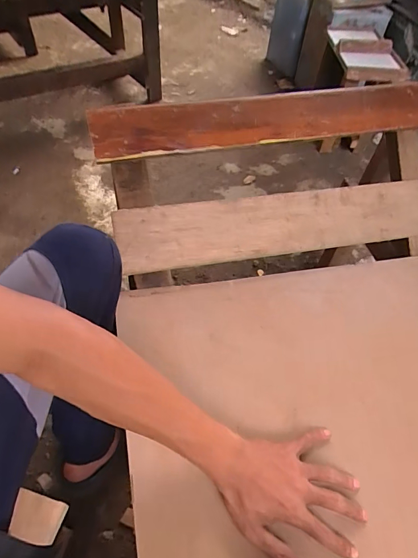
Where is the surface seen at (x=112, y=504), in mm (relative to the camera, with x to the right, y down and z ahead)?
(-184, 427, 725)

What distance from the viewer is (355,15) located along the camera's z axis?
1.54 metres

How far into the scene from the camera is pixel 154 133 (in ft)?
2.01

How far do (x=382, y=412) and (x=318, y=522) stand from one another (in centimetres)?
20.2

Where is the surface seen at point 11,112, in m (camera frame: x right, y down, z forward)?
(-0.736, -0.619, 1.397)

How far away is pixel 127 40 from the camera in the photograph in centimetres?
199.6

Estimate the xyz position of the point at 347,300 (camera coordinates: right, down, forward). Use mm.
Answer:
(229, 36, 644)

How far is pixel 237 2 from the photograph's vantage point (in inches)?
85.86

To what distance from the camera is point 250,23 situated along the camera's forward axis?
7.233 ft

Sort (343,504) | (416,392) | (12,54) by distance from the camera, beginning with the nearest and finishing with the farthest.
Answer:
(343,504) → (416,392) → (12,54)

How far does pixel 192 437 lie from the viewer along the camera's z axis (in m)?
0.40

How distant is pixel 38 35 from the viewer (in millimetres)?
1788

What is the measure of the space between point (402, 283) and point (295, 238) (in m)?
0.20

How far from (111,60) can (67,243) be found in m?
1.22

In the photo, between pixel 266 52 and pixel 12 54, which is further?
pixel 266 52

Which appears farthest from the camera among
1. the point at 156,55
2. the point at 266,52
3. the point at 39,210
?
the point at 266,52

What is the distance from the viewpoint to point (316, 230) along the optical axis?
0.66 metres

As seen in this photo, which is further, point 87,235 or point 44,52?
point 44,52

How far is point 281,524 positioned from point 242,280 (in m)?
0.34

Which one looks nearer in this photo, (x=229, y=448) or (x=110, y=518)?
(x=229, y=448)

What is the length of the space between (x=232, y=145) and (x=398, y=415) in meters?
0.49

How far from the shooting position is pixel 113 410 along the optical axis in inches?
14.30

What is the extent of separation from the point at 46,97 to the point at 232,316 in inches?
54.04
